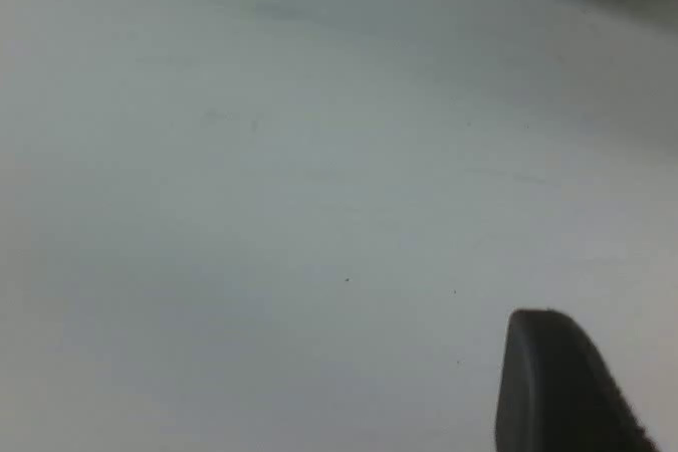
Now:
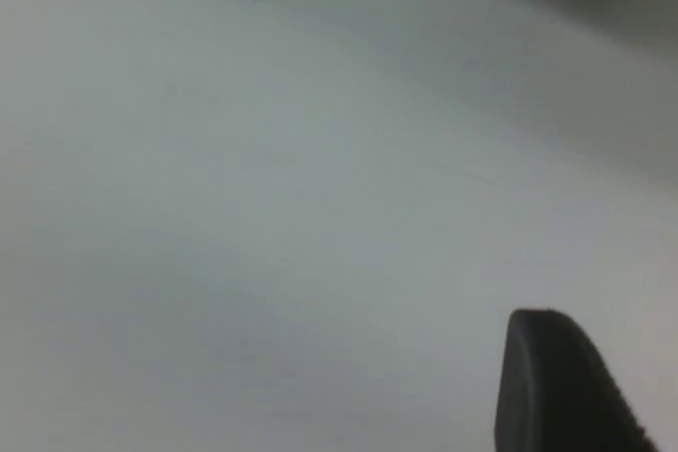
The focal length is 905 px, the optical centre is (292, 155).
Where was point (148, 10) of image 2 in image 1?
[181, 39]
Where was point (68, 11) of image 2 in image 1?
[105, 47]
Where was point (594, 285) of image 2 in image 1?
[643, 278]
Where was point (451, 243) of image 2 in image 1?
[495, 246]
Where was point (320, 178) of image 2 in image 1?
[360, 190]
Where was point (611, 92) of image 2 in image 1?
[649, 81]
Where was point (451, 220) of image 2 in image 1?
[494, 222]
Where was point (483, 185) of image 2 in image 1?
[524, 185]
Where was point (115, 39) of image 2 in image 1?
[151, 70]
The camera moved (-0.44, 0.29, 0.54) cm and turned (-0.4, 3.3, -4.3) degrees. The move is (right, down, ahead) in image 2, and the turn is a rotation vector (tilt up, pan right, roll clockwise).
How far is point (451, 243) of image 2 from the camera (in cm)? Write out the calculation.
Same point in image 1: (495, 246)
Lens distortion: small
Without the rotation = (495, 246) rotated by (0.4, -3.3, 4.3) degrees = (434, 252)
Disparity in x = 434 − 451 = -17 px
Pixels from centre = 434 − 292 = 142 px
Depth = (focal length × move right − pixels from centre × move ahead) / disparity = (905 × (-0.44) − 142 × 0.54) / (-17) = (-398.2 − 76.68) / (-17) = -474.88 / (-17) = 27.9 cm
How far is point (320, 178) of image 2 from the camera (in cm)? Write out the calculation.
Same point in image 1: (360, 190)
Lens distortion: small
Without the rotation = (360, 190) rotated by (0.4, -3.3, 4.3) degrees = (305, 187)
Disparity in x = 305 − 320 = -15 px
Pixels from centre = 305 − 292 = 13 px
Depth = (focal length × move right − pixels from centre × move ahead) / disparity = (905 × (-0.44) − 13 × 0.54) / (-15) = (-398.2 − 7.02) / (-15) = -405.22 / (-15) = 27.0 cm
